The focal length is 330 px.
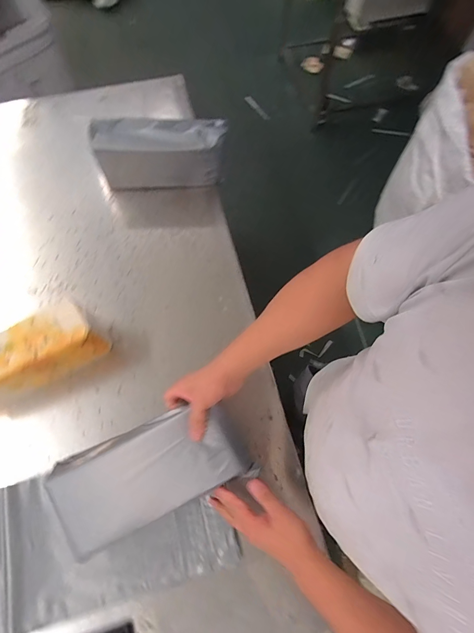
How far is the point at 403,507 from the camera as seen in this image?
0.907ft

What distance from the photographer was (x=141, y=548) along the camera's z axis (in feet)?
1.94

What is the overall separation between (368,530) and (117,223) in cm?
79.5

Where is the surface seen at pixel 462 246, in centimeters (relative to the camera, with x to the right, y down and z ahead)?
(17.3, -5.4, 25.4)

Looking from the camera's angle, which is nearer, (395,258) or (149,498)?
(395,258)

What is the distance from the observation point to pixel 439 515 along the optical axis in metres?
0.24

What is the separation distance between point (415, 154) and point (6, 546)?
1.61 meters

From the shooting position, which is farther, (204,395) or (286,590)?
(286,590)

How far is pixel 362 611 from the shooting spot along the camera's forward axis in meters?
0.42

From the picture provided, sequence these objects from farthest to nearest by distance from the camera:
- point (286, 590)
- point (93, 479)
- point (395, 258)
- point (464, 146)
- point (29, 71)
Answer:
point (29, 71) → point (464, 146) → point (286, 590) → point (93, 479) → point (395, 258)

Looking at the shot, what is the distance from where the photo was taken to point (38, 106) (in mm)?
952

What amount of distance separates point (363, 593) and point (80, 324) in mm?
593

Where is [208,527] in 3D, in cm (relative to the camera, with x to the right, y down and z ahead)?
(-5.3, 38.3, 60.5)

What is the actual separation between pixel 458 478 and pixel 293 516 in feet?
1.07

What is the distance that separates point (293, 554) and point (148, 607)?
1.008ft

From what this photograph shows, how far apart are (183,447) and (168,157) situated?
2.100ft

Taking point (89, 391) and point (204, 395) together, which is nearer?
point (204, 395)

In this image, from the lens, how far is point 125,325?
742 mm

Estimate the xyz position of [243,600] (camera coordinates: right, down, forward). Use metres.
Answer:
(0.011, 0.494, 0.578)

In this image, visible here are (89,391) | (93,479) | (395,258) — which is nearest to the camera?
(395,258)

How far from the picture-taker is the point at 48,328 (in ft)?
1.99

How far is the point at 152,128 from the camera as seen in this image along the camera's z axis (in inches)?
29.67

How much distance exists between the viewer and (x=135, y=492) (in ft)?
1.72
